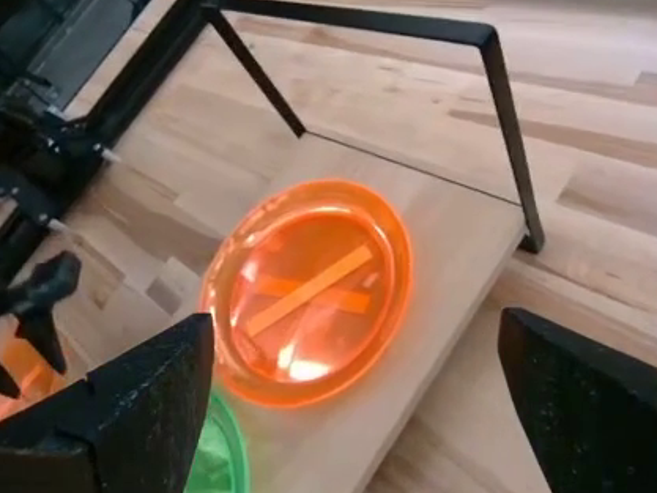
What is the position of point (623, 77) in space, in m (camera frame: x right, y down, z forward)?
(0.208, -0.119, 0.368)

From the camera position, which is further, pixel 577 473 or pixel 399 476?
pixel 399 476

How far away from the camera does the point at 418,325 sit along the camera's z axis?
30.3 centimetres

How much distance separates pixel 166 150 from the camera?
590 mm

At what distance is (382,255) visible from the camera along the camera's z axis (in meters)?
0.33

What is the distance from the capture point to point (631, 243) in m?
0.32

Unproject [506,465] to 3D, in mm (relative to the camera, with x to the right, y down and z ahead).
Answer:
(101, 124, 293)

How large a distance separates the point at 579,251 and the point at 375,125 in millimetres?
206

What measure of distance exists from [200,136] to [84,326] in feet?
0.78

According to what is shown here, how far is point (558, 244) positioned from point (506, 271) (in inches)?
1.43

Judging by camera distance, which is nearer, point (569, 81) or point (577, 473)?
point (577, 473)

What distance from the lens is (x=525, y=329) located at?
0.10 m

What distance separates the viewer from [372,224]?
341 millimetres

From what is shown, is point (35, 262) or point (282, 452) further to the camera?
point (35, 262)

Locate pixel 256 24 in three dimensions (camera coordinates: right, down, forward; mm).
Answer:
(-89, -273, 625)

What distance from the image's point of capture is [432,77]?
452 mm

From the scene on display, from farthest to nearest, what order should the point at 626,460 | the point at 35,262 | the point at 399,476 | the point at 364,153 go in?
the point at 35,262, the point at 364,153, the point at 399,476, the point at 626,460

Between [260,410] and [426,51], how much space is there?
34.4 centimetres

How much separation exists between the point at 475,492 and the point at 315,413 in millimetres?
100

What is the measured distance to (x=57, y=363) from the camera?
451 mm

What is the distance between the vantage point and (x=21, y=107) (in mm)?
604

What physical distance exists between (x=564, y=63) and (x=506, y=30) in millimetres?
67

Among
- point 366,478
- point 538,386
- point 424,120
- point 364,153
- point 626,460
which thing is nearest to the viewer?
point 626,460
